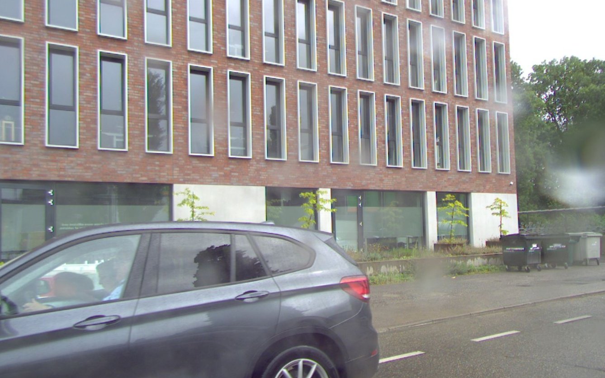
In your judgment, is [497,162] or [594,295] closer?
[594,295]

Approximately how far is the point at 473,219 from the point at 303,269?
18968mm

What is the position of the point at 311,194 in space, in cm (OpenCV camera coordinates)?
(30, 17, 1483)

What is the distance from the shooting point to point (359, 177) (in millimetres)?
17929

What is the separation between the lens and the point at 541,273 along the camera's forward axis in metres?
13.6

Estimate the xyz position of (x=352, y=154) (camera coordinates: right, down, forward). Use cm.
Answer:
(200, -130, 1781)

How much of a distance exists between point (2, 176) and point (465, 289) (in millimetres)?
12765

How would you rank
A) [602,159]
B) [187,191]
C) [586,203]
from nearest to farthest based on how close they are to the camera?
[187,191] < [586,203] < [602,159]

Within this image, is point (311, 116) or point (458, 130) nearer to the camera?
point (311, 116)

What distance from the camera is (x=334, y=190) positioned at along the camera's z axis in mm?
17423

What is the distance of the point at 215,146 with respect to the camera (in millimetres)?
15292

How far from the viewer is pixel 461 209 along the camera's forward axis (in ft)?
68.3

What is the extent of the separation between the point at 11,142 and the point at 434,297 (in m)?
11.9

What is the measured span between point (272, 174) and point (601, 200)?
4854 cm

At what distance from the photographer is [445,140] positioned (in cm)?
2016

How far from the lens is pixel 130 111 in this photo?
14174 mm

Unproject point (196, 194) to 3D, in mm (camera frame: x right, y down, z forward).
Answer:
(-3226, 177, 13636)

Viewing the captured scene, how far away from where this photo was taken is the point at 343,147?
1772 cm

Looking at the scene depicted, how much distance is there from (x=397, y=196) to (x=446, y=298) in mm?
17753

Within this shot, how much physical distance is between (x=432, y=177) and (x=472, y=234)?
3464mm

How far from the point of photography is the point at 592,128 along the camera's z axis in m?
52.9

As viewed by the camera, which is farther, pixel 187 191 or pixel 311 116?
pixel 311 116

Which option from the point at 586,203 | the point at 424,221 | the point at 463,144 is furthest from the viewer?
the point at 586,203
